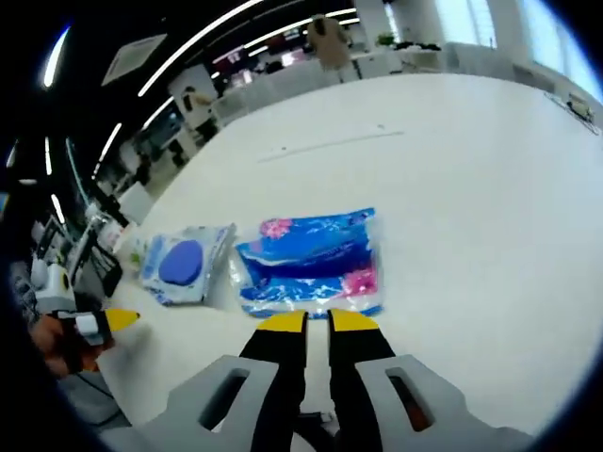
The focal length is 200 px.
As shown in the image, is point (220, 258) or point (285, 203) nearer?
point (220, 258)

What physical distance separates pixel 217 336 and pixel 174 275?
0.123 m

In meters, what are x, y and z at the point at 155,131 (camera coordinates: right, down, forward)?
(-3.413, -1.976, 3.058)

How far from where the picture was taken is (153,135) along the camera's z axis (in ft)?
10.038

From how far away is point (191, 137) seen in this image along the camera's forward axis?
3141 millimetres

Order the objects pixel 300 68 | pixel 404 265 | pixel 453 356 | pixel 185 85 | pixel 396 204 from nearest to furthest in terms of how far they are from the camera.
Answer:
pixel 453 356
pixel 404 265
pixel 396 204
pixel 300 68
pixel 185 85

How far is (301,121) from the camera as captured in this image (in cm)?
48.4

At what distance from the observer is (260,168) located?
0.363 metres

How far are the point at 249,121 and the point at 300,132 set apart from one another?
1.456ft

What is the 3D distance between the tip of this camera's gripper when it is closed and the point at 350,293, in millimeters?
30

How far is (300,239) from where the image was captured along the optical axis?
20.1 cm

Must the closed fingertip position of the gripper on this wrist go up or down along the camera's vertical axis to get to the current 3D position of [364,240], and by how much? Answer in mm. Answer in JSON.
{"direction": "up", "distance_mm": 41}

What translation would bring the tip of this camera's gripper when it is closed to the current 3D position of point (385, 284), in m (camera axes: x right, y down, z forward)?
(0.049, -0.004, 0.020)

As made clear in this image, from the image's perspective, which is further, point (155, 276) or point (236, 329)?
point (155, 276)

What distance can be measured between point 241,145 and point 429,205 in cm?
51.1

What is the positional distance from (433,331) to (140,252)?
0.419 metres

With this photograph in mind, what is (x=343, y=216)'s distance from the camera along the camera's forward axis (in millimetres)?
205

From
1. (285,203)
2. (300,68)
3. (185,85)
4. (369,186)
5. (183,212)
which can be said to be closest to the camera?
(369,186)

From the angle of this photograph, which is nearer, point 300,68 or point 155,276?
point 155,276

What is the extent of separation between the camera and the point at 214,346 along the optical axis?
15.3cm

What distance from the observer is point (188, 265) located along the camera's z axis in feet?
0.747

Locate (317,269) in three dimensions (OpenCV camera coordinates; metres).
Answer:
(0.005, 0.040, 0.163)

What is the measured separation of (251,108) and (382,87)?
0.718m

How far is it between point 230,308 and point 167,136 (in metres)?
4.752

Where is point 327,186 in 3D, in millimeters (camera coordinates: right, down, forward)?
(21, -44, 254)

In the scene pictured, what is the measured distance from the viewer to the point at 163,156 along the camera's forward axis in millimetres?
3386

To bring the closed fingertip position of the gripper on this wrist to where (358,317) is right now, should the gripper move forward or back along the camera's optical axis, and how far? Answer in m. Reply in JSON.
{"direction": "back", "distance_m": 0.038}
